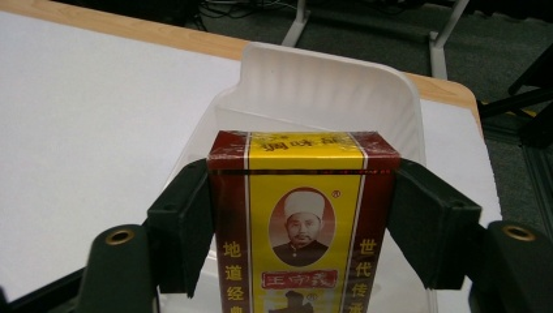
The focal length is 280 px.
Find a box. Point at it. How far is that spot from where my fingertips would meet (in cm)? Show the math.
Where the fingertips would meet: pixel (298, 172), depth: about 11.2 cm
Box: pixel (301, 184), depth: about 8.5 cm
Forward = object depth - fingertip depth = 8.5 - 11.2 = -2.7 cm
Right of the fingertips: about -0.1 cm
Down from the fingertips: about 0.2 cm
Straight-line distance = sqrt(forward^2 + right^2 + down^2) = sqrt((-2.7)^2 + (-0.1)^2 + 0.2^2) = 2.7 cm
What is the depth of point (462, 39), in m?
1.642
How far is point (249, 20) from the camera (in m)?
1.621
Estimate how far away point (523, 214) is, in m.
0.974
